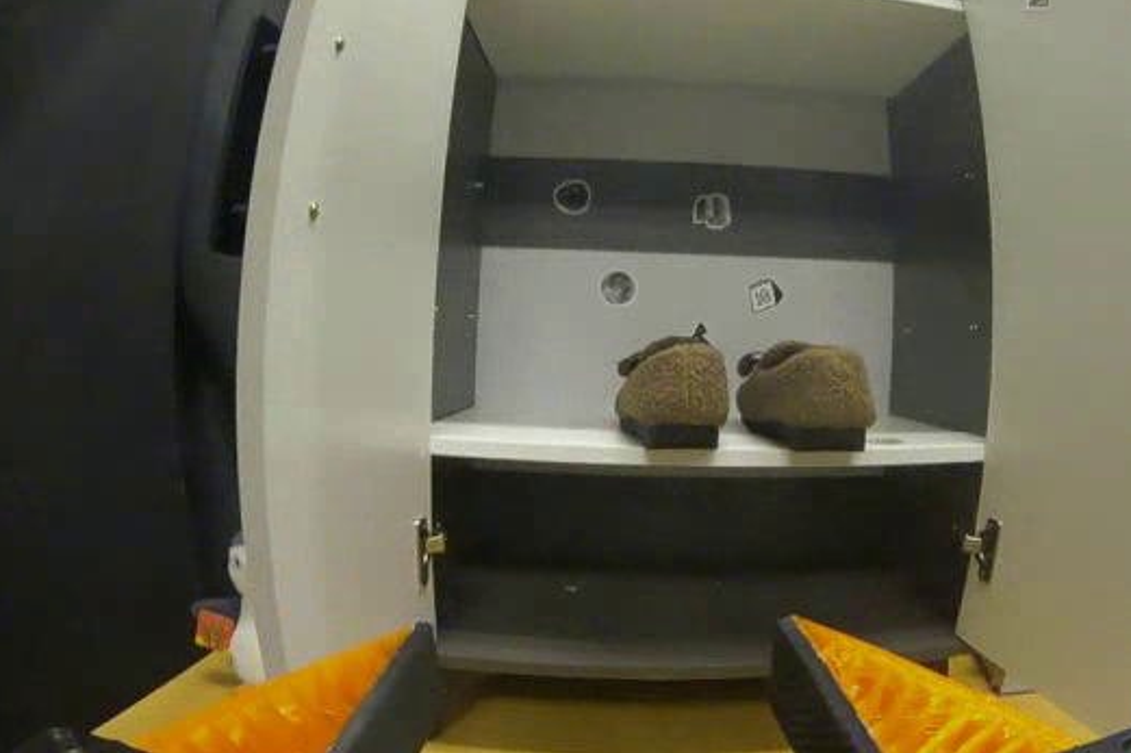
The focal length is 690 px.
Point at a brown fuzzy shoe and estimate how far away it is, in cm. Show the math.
Position in the image: (671, 393)
Edge pixels: (616, 397), (724, 385)
Size in pixels = sqrt((724 - 616)^2 + (397 - 385)^2) = 109 px
Real size: about 8.1 cm
Distance from the camera = focal length * real size / size in pixels = 690 * 8.1 / 109 = 51.3 cm
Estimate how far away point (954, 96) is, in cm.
58.5
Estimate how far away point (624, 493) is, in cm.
76.8
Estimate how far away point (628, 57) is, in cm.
70.1
